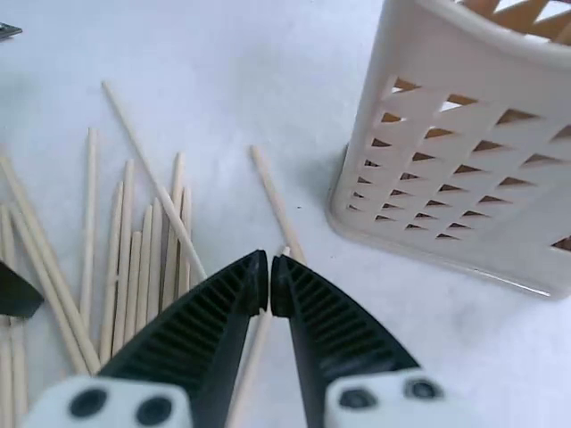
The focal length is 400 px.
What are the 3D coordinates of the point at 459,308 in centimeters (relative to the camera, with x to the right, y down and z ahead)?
(9.2, 5.2, 22.3)

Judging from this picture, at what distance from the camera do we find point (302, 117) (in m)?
0.276

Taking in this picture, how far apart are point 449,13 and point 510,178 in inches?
3.04

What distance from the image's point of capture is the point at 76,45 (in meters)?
0.298

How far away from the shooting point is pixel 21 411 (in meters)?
0.194

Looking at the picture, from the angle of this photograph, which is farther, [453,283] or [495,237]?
[453,283]

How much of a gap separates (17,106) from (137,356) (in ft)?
0.859

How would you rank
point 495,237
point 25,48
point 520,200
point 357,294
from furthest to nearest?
point 25,48, point 357,294, point 495,237, point 520,200

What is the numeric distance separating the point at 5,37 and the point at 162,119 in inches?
5.84

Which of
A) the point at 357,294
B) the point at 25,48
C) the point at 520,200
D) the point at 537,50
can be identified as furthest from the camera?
the point at 25,48

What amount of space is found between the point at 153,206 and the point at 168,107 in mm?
77

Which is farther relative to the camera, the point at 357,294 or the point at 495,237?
the point at 357,294

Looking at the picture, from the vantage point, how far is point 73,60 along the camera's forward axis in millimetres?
292

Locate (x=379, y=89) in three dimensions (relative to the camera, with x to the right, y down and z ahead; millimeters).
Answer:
(28, -40, 129)

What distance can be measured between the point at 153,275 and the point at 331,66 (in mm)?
192

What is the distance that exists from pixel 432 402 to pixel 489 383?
0.535ft

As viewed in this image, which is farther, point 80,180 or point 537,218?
point 80,180

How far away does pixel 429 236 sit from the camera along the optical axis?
0.694 ft

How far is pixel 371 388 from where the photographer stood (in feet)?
0.253

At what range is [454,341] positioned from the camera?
216mm

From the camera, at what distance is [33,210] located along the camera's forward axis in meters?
0.240

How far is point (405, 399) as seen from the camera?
74mm

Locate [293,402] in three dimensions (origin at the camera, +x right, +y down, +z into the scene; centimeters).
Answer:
(0.0, 9.4, 20.2)
